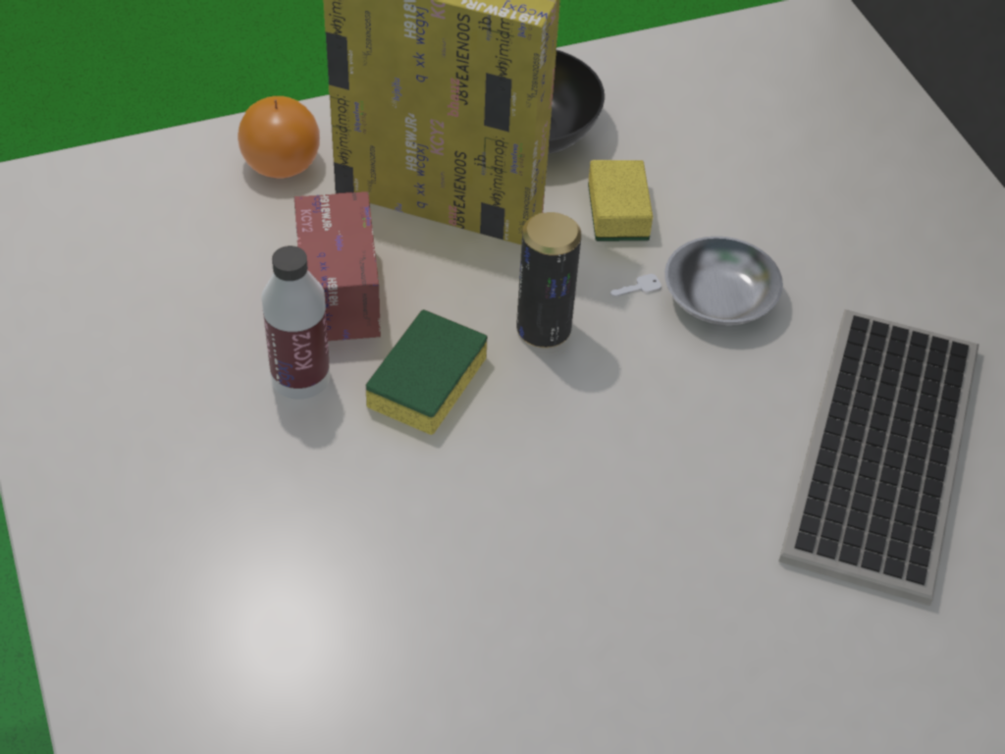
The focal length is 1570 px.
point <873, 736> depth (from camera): 1.2 meters
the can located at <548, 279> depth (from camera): 1.4 meters
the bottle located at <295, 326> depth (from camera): 1.4 meters
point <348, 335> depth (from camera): 1.5 meters
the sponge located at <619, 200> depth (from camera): 1.6 meters
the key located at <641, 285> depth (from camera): 1.5 meters
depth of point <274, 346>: 1.4 meters
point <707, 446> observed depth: 1.4 meters
